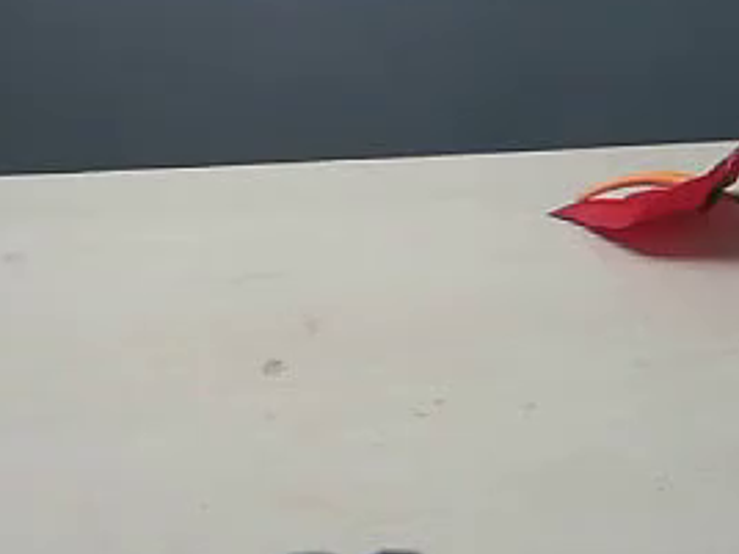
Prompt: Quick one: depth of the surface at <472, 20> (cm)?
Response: 108.4 cm

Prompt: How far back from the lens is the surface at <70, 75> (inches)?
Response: 43.1 in

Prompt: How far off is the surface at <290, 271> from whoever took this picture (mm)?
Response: 616 mm

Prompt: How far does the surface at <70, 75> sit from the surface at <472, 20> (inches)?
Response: 12.9 in

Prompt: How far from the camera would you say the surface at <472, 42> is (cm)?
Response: 109.3 cm

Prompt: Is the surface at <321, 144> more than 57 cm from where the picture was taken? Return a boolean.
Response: true

